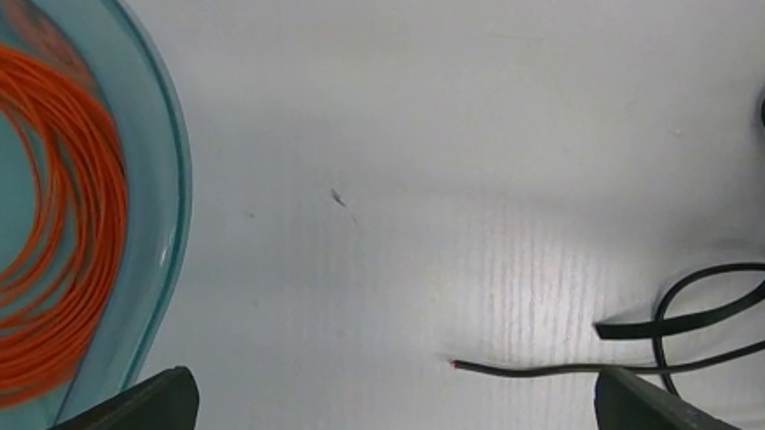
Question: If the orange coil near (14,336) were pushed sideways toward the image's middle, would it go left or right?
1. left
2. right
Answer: 2

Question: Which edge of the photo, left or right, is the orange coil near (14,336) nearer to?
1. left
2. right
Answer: 1

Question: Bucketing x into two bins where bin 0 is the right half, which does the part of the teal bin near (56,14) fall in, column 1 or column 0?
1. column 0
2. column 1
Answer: 2

